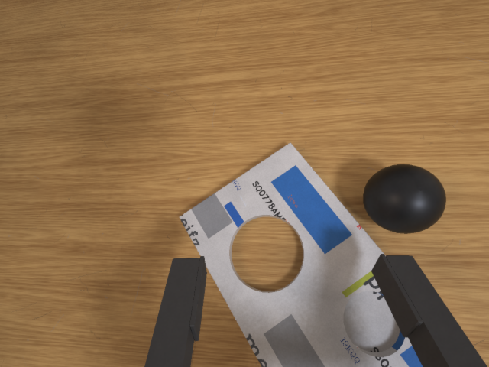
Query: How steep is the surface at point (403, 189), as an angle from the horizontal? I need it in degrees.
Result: around 23°
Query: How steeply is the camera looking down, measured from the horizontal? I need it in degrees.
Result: around 71°
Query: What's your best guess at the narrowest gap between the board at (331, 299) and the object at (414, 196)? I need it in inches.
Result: around 0.3 in
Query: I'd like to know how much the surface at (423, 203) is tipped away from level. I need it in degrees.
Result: around 22°
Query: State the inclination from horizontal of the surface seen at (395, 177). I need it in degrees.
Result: around 37°
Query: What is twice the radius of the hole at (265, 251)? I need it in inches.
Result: around 2.0 in
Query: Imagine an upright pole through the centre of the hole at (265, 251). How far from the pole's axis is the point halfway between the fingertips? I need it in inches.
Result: around 0.6 in
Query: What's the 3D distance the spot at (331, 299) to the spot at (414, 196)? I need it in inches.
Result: around 3.1 in
